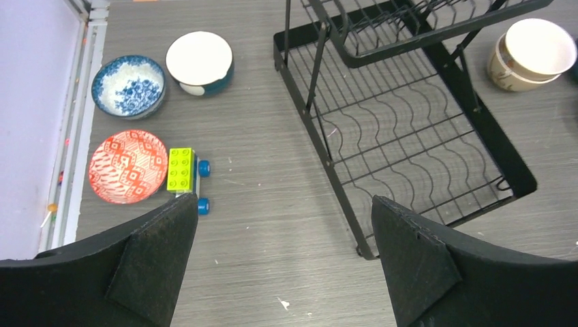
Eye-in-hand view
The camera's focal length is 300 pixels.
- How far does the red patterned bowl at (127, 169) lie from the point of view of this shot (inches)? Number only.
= 17.4
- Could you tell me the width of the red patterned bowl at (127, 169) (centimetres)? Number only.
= 12.2
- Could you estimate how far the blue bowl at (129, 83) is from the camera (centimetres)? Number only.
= 52.4
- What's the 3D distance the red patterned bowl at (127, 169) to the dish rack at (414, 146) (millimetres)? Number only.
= 470
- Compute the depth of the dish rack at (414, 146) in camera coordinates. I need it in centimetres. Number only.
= 51.1
